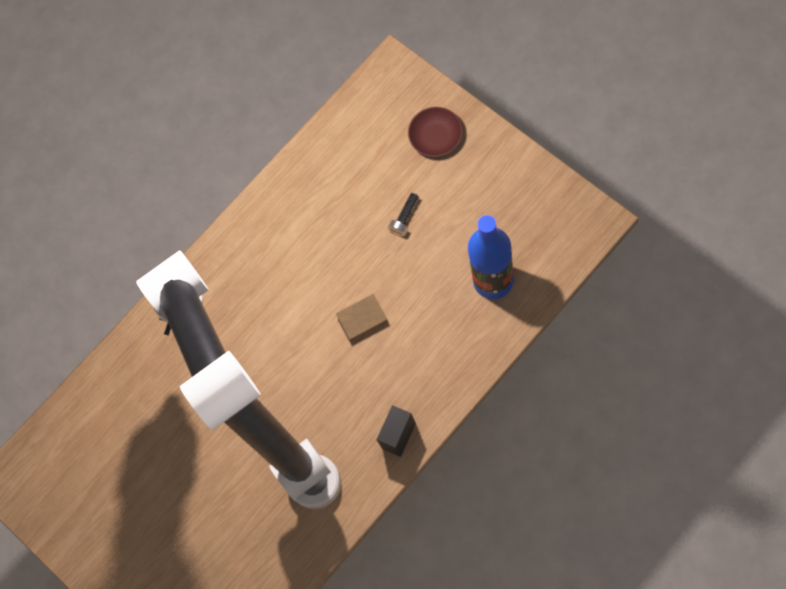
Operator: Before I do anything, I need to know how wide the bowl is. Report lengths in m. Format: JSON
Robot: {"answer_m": 0.10}
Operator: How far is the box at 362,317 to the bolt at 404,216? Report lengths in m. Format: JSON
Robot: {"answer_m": 0.21}
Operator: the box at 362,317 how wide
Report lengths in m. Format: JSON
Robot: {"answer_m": 0.08}
